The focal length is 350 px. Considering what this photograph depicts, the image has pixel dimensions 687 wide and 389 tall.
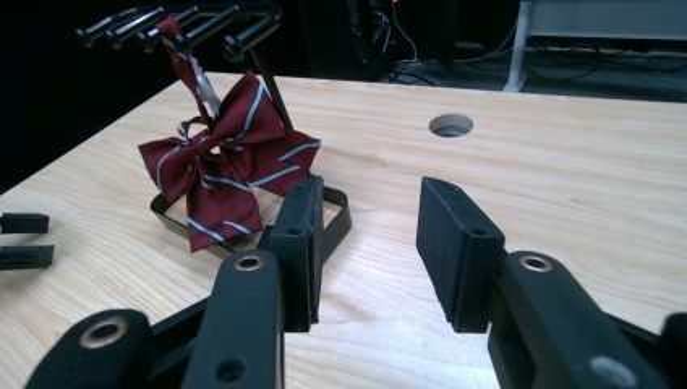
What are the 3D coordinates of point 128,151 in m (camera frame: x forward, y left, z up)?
(0.517, 0.316, 0.063)

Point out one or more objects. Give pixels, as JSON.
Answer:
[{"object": "bow tie", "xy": [221, 170]}]

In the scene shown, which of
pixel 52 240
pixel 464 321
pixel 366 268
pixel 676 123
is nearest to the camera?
pixel 464 321

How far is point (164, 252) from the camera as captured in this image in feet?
1.143

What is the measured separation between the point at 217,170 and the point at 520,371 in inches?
11.10

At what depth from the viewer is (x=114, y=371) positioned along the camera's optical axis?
48mm

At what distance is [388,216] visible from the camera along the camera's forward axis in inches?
12.85

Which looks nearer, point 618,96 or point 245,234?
point 245,234

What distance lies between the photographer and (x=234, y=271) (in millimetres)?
67

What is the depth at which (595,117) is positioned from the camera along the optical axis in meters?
0.371

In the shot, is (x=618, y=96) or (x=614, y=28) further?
(x=618, y=96)

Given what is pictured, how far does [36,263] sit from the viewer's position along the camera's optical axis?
0.353 metres

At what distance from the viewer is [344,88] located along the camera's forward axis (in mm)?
526

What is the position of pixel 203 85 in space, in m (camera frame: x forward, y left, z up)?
(0.267, 0.106, 0.083)

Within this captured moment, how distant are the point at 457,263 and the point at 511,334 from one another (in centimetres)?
1.7

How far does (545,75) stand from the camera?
161.3cm

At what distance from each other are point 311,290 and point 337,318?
0.651 feet

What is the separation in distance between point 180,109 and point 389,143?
0.385 meters
